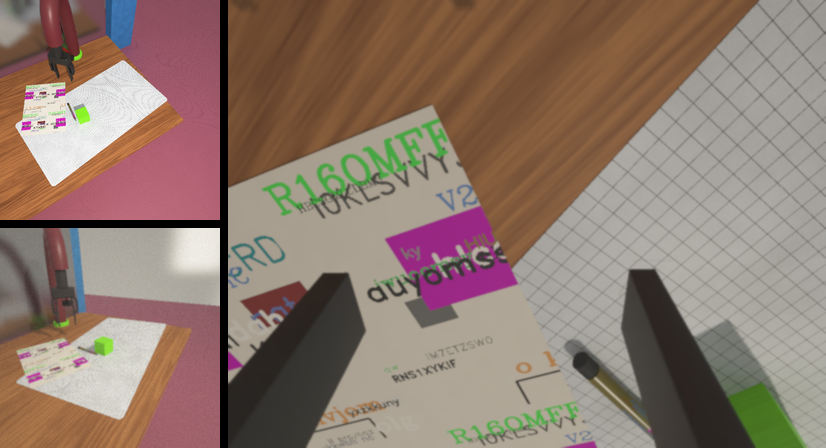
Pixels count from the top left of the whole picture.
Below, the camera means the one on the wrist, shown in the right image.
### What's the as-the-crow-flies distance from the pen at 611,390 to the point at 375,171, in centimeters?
16 centimeters

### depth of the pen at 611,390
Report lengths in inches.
8 inches

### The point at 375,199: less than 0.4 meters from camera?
Yes

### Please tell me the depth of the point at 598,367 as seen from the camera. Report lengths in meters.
0.20 meters

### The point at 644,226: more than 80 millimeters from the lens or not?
Yes

